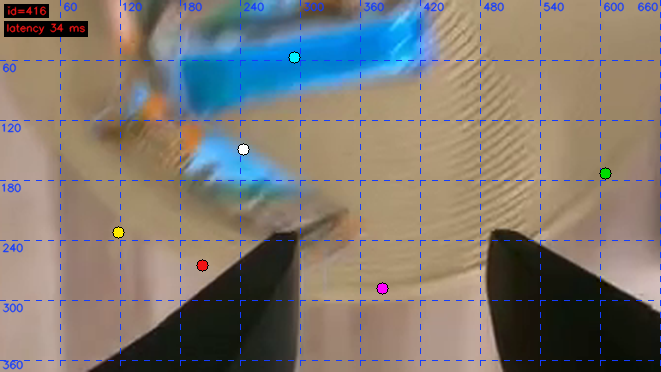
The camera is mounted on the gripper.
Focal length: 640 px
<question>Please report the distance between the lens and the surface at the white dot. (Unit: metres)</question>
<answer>Somewhere near 0.317 metres.</answer>
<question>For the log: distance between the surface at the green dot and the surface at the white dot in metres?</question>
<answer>It comes to 0.202 metres.</answer>
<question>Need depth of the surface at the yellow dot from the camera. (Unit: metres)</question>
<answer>Its depth is about 0.314 metres.</answer>
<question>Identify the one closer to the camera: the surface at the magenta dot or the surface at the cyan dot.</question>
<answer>The surface at the cyan dot is the nearer one.</answer>
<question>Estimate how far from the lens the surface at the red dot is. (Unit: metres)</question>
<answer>About 0.325 metres.</answer>
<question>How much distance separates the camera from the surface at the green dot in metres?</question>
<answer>0.357 metres, roughly.</answer>
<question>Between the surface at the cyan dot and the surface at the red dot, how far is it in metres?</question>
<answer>Close to 0.115 metres.</answer>
